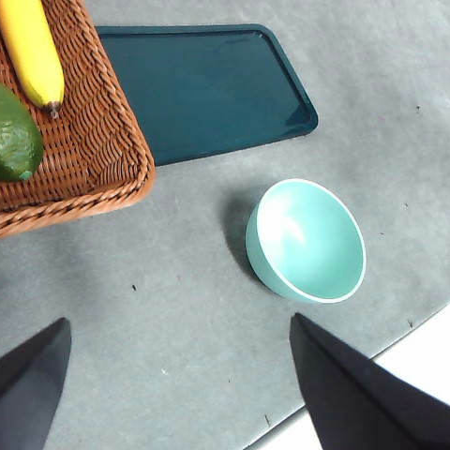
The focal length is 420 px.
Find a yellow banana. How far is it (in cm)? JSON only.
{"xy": [29, 49], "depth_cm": 35.5}
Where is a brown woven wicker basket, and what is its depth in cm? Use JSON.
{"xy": [101, 179], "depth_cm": 37.0}
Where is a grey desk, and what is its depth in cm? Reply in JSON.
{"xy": [157, 309], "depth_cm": 36.4}
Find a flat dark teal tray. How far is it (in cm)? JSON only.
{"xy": [204, 86], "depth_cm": 49.0}
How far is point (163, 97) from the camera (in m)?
0.458
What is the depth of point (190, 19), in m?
0.527
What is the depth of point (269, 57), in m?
0.560
